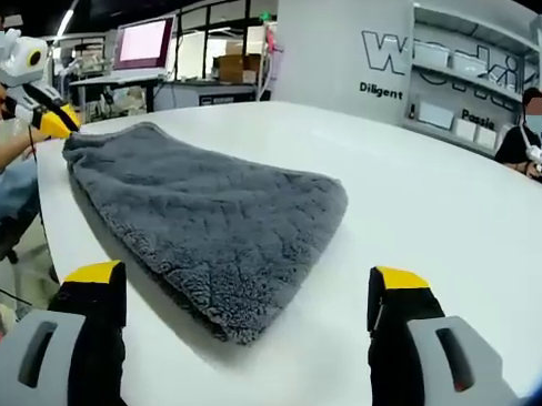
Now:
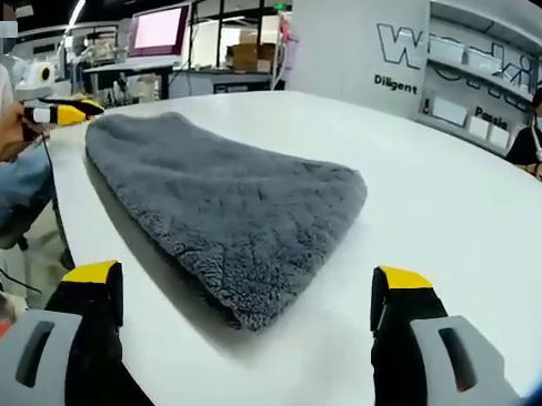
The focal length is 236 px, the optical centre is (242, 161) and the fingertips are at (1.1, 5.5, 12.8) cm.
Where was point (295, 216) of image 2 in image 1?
[279, 230]
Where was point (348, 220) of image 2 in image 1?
[331, 231]
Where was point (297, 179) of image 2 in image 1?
[278, 190]
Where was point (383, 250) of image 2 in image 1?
[369, 258]
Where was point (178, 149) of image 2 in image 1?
[161, 164]
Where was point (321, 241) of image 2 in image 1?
[306, 255]
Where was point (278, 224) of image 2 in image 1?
[262, 239]
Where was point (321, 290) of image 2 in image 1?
[307, 302]
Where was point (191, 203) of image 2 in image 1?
[175, 220]
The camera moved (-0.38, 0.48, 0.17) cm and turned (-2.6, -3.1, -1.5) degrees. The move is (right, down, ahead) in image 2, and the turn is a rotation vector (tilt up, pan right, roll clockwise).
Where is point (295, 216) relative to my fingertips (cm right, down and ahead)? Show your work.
Same point in image 1: (279, 230)
Lens distortion: small
Without the rotation = (279, 230) rotated by (2.6, 3.1, 1.5) degrees = (290, 220)
Shift in x = 290 - 295 = -5 px, too small to triangulate
Depth by eye ≈ 14.6 cm
Right of the camera ≈ 3.4 cm
Down from the camera ≈ 3.6 cm
From the fingertips = (right, down, depth) - fingertips = (3.4, 3.6, 14.6) - (1.1, 5.5, 12.8) = (2.3, -1.9, 1.8) cm
Between the fingers? no
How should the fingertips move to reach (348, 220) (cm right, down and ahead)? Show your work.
Same point in image 1: (331, 231)
Lens distortion: too large to triangulate
Depth by eye ≈ 15.7 cm
Right of the camera ≈ 7.7 cm
Down from the camera ≈ 4.3 cm
From the fingertips = (right, down, depth) - fingertips = (7.7, 4.3, 15.7) - (1.1, 5.5, 12.8) = (6.6, -1.2, 2.9) cm
Between the fingers? no
